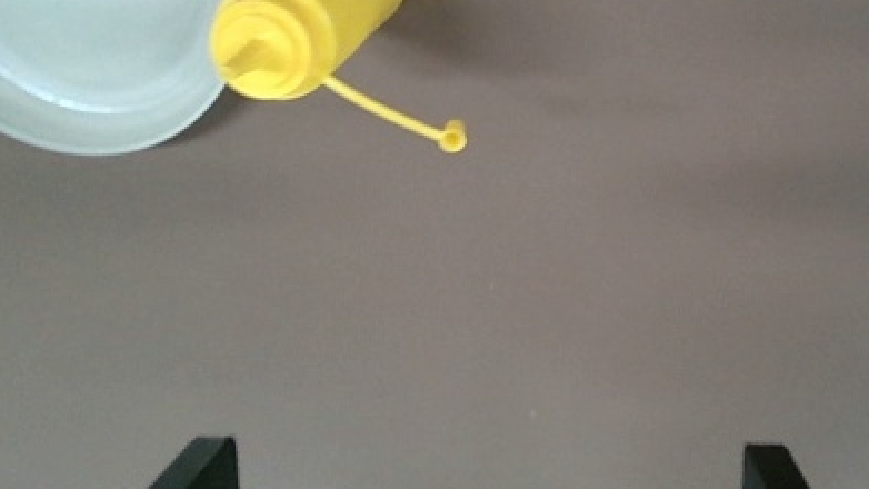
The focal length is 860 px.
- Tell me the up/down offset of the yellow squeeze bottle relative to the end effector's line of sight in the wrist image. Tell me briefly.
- Jog 8.8 cm up.
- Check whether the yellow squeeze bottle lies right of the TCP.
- nope
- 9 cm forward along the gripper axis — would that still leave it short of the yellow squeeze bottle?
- yep
